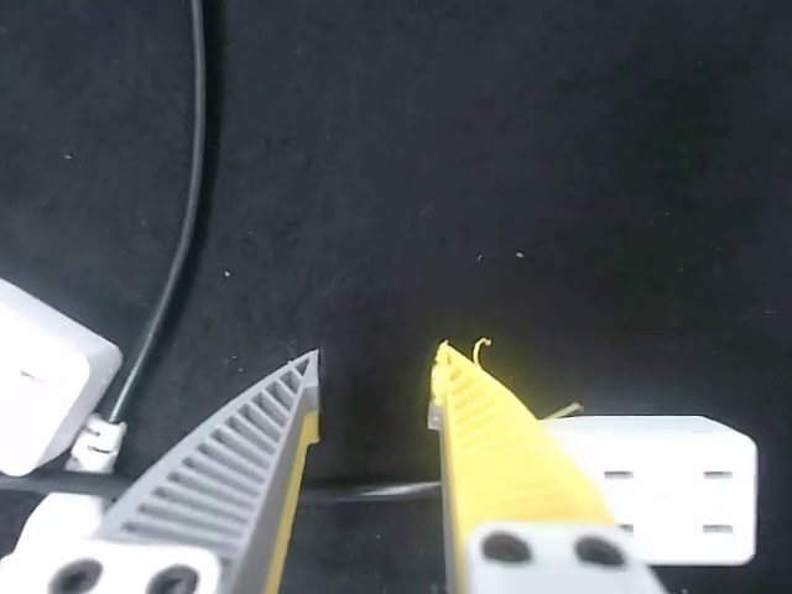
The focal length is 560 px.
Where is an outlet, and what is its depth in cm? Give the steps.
Location: (656, 483)
Opposite edges: (654, 416), (654, 564)
Span in the image = 564 − 416 = 148 px
Physical span ≈ 3.1 cm
Depth = focal length × physical span ÷ span in the image = 560 × 3.1 ÷ 148 = 11.7 cm
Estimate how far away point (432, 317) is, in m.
0.14
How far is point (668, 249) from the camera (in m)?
0.14
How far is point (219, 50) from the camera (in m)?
0.14
